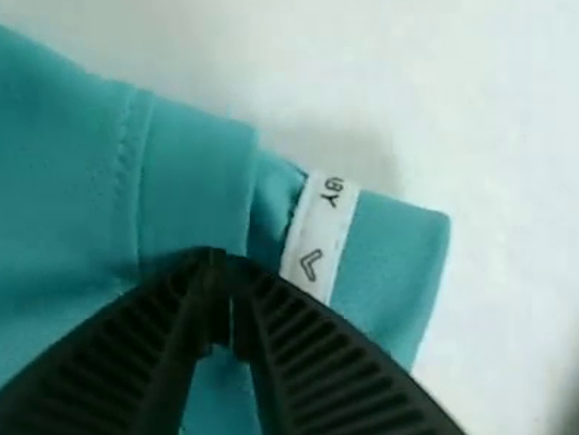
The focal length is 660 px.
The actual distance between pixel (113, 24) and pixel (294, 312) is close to 6.5 centimeters.
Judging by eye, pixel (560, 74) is 14.3 centimeters from the camera.
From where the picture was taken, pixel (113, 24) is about 12.6 centimeters away.
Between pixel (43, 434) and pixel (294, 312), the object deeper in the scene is pixel (294, 312).
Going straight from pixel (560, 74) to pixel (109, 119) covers 9.5 centimeters.
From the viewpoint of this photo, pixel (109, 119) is 12.3 centimeters away.
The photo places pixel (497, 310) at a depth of 15.2 centimeters.
